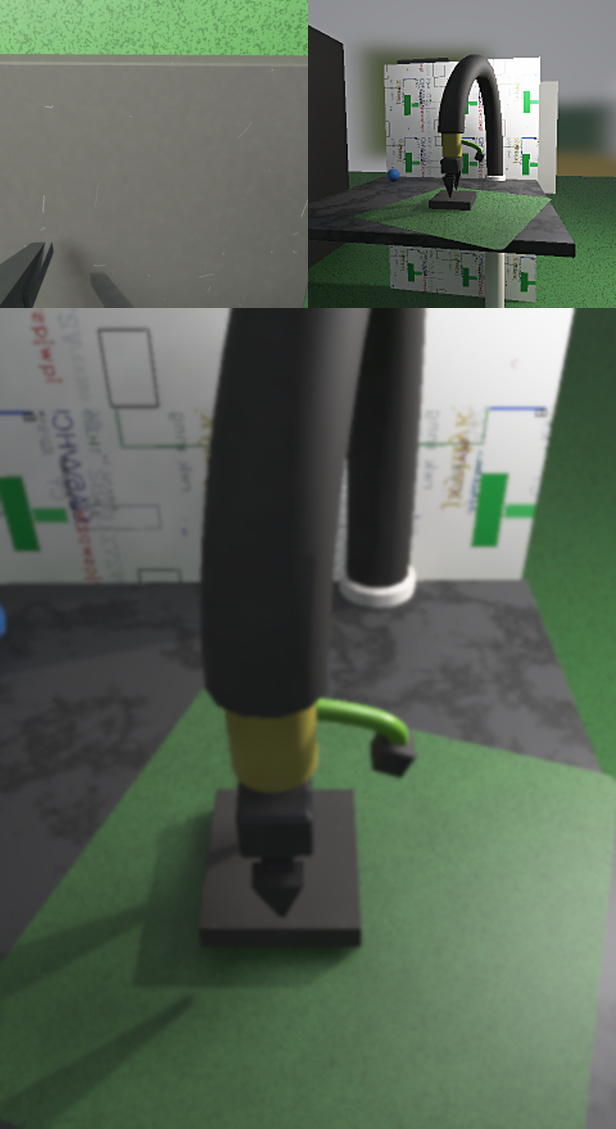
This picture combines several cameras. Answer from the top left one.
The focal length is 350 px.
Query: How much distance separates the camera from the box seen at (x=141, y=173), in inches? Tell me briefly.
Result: In camera coordinates, the box seen at (x=141, y=173) has a depth of 4.7 inches.
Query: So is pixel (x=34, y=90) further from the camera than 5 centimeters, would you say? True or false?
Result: true
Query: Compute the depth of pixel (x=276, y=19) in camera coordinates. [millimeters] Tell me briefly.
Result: Pixel (x=276, y=19) is at a depth of 123 millimeters.
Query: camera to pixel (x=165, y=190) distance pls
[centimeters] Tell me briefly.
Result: In camera coordinates, pixel (x=165, y=190) has a depth of 12.2 centimeters.
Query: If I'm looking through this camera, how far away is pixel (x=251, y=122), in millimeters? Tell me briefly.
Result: In camera coordinates, pixel (x=251, y=122) has a depth of 112 millimeters.
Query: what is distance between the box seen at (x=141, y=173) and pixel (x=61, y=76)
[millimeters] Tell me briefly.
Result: The Euclidean distance from the box seen at (x=141, y=173) to pixel (x=61, y=76) measures 41 millimeters.
